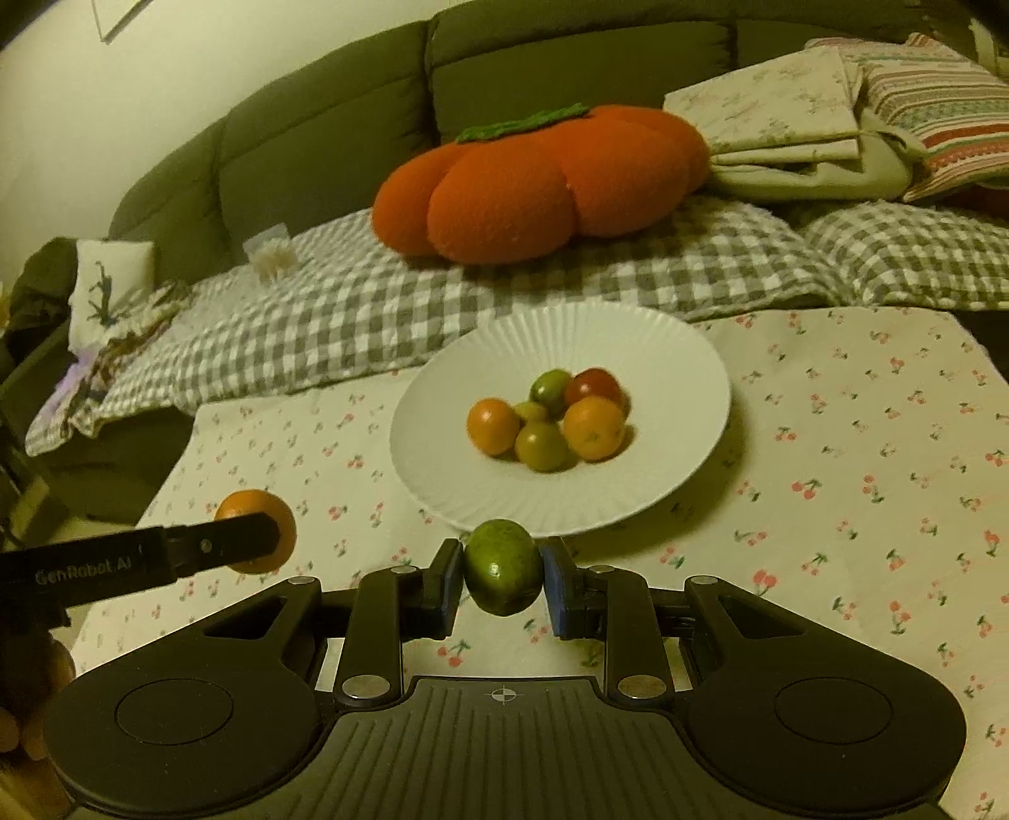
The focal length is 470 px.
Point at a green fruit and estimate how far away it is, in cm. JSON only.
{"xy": [503, 566], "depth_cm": 12.0}
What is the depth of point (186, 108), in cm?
86.0
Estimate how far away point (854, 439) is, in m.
0.23
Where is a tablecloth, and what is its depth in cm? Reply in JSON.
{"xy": [852, 455], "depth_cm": 22.5}
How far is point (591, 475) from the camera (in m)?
0.26
